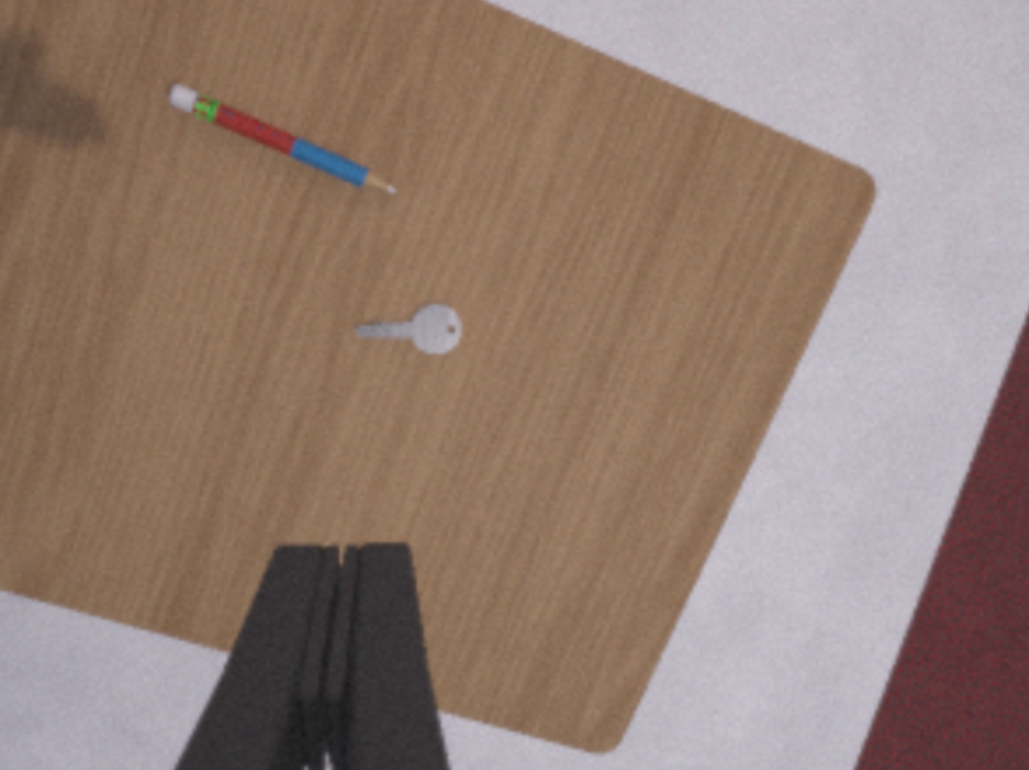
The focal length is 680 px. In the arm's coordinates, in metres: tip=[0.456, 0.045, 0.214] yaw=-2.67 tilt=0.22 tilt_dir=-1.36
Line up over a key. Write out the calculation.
Key: at (421, 330)
Going straight down, the gripper lands at: (361, 347)
Offset right in the picture ≈ 0.030 m
Offset up in the picture ≈ 0.008 m
Picture right, in the arm's axes = (cos(yaw), sin(yaw)) = (cos(-2.67), sin(-2.67)) = (-0.891, -0.454)
Picture up, in the arm's axes = (-sin(yaw), cos(yaw)) = (0.454, -0.891)
Move = offset right × picture right + offset up × picture up = 0.030 × (-0.891, -0.454) + 0.008 × (0.454, -0.891) = (-0.023, -0.021) m
Target = tip + move = (0.456, 0.045) + (-0.023, -0.021) = (0.433, 0.024) m
Distance to move = √((-0.023)² + (-0.021)²) = 0.031 m
Lined up already (within 0.02 m)? 0.031 ≥ 0.02, so no
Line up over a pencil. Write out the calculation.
Pencil: at (274, 138)
Going straight down, the gripper lands at: (361, 347)
Offset right in the picture ≈ -0.035 m
Offset up in the picture ≈ 0.096 m
Picture right, in the arm's axes = (cos(yaw), sin(yaw)) = (cos(-2.67), sin(-2.67)) = (-0.891, -0.454)
Picture up, in the arm's axes = (-sin(yaw), cos(yaw)) = (0.454, -0.891)
Move = offset right × picture right + offset up × picture up = -0.035 × (-0.891, -0.454) + 0.096 × (0.454, -0.891) = (0.075, -0.070) m
Target = tip + move = (0.456, 0.045) + (0.075, -0.070) = (0.531, -0.025) m
Distance to move = √(0.075² + (-0.070)²) = 0.103 m
Lined up already (within 0.02 m)? 0.103 ≥ 0.02, so no
